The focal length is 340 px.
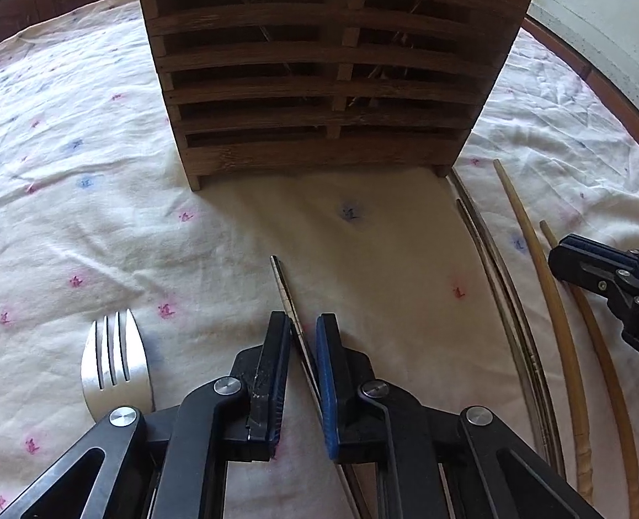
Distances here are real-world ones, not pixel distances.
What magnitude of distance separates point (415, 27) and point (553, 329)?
150 mm

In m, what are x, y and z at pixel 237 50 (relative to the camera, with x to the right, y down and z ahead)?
(-0.028, -0.072, 0.099)

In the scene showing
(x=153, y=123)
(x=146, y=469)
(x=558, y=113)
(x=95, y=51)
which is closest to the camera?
(x=146, y=469)

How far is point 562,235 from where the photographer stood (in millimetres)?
170

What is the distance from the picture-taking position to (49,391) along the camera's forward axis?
0.319 ft

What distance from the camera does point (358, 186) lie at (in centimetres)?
16.5

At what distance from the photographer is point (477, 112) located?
5.59 inches

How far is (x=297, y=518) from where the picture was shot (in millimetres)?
93

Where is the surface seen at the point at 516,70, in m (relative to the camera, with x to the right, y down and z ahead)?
(0.216, -0.197, 0.279)

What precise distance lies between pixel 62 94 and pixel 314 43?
0.734 feet

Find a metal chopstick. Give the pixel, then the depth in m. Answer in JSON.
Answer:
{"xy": [285, 287], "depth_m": 0.135}

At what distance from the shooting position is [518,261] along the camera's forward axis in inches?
6.15

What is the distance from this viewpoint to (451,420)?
7.1 centimetres

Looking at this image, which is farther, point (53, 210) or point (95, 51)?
point (95, 51)

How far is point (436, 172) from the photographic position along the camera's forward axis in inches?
7.03

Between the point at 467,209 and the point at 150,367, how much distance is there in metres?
0.166

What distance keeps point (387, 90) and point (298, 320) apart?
0.324 ft

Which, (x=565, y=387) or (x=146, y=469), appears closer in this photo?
(x=146, y=469)
